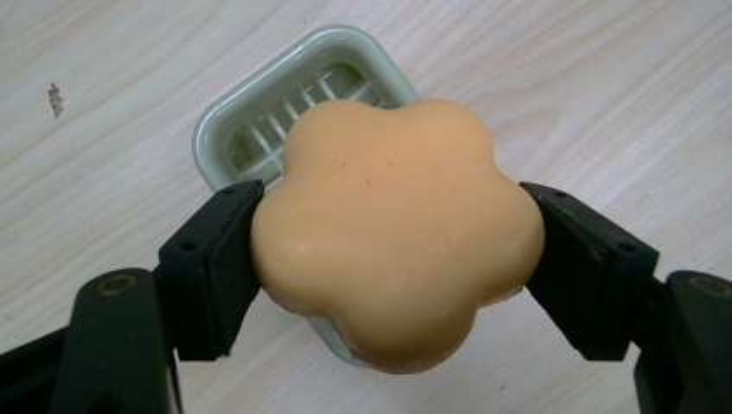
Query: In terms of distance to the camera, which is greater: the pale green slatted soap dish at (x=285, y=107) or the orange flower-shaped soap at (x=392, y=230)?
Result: The pale green slatted soap dish.
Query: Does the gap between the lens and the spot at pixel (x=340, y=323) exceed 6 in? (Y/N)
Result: N.
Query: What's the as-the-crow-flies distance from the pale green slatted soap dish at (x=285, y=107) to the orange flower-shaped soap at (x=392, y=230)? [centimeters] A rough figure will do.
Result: 11 cm.
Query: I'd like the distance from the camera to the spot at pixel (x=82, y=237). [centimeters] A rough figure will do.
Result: 17 cm.
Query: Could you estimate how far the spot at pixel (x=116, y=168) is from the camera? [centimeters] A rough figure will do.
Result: 17 cm.
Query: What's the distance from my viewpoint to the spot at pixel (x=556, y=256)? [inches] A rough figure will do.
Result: 3 in.
